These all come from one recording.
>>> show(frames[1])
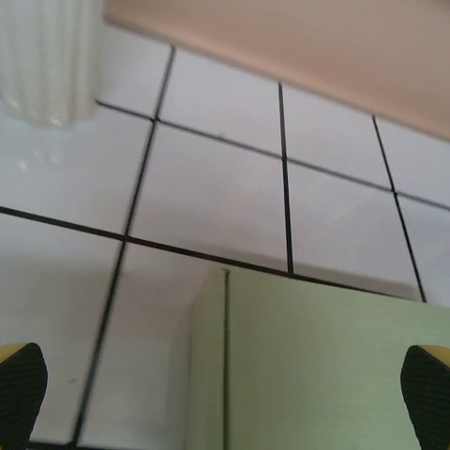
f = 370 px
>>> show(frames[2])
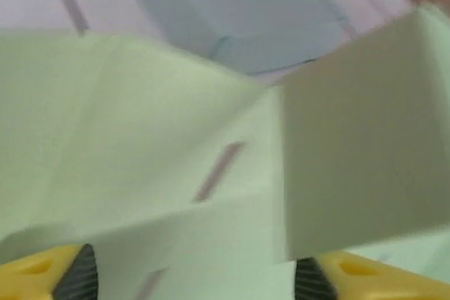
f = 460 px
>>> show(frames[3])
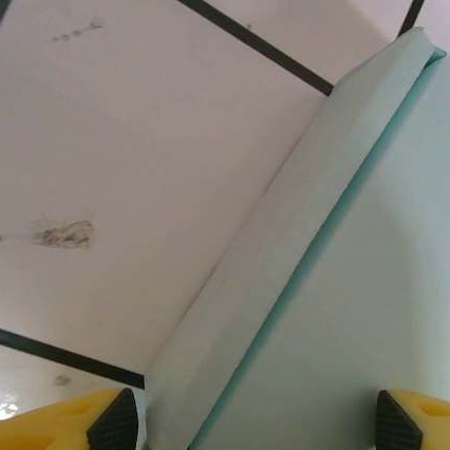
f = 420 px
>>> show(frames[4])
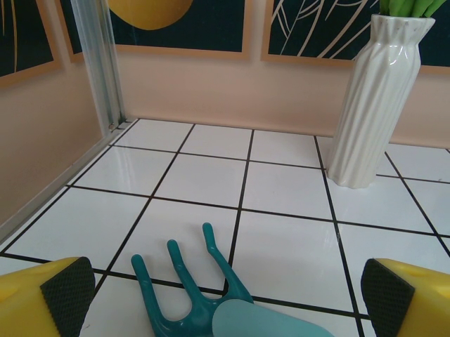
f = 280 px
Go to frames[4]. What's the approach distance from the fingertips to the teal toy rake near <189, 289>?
8.2 centimetres

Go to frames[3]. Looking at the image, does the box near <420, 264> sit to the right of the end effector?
yes

